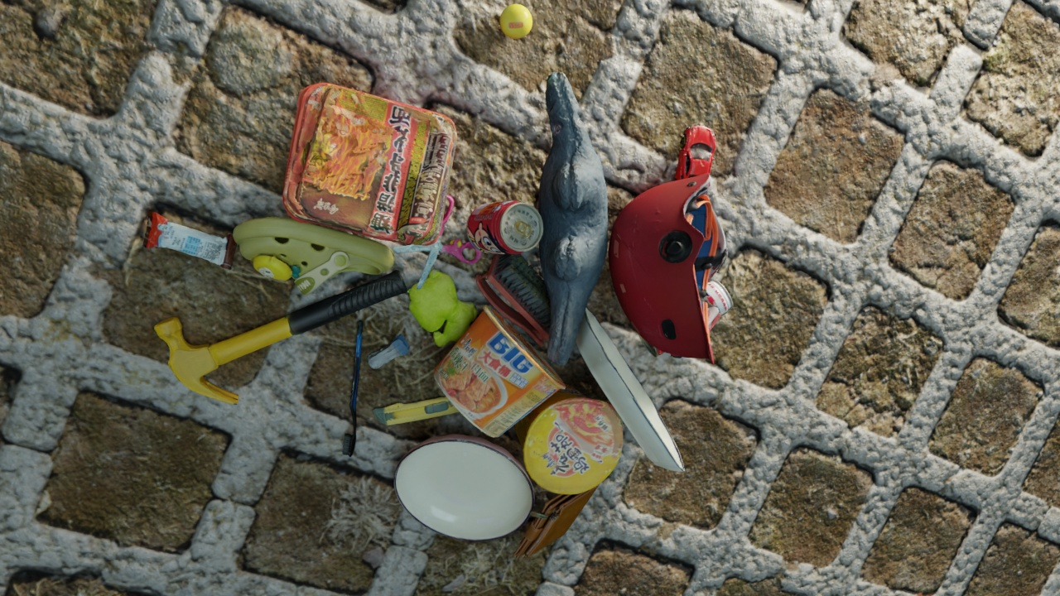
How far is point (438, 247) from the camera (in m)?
0.958
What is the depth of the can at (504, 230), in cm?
95.8
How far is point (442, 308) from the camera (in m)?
0.985
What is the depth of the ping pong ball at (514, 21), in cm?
93.6
